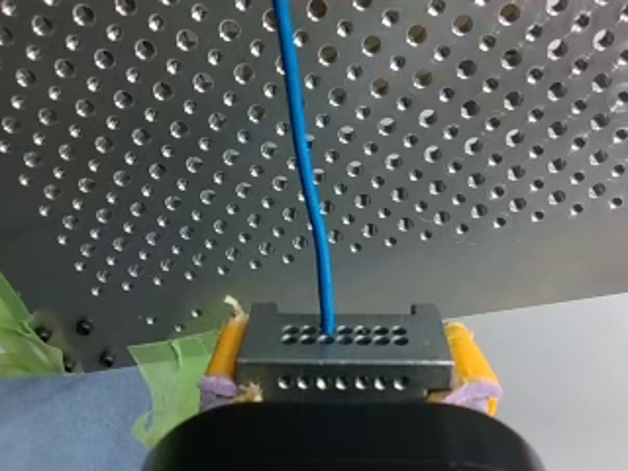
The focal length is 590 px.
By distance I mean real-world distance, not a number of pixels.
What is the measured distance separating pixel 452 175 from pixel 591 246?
9.6 centimetres

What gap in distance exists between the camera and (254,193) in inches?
12.47

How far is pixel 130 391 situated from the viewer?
482 millimetres

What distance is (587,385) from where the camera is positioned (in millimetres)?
403

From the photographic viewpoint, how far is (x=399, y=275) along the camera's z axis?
0.347 meters

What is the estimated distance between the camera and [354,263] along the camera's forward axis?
0.344m

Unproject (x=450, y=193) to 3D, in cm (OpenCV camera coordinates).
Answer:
(7.2, -2.2, 31.2)

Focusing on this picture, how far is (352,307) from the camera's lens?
36.5 centimetres

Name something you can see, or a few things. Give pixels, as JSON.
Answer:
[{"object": "grey connector", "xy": [352, 344]}]

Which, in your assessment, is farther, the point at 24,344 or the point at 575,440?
the point at 575,440

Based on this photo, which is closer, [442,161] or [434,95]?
[434,95]

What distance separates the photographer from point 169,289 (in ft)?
1.185

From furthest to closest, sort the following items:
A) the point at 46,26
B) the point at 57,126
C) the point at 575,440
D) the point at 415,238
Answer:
the point at 575,440 > the point at 415,238 > the point at 57,126 > the point at 46,26

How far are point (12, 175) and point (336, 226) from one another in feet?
0.563

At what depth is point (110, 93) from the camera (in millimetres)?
287

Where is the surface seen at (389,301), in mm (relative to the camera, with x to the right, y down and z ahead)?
(47, 40, 360)

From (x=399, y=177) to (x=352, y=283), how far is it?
0.256 feet

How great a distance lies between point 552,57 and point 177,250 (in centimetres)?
22.1
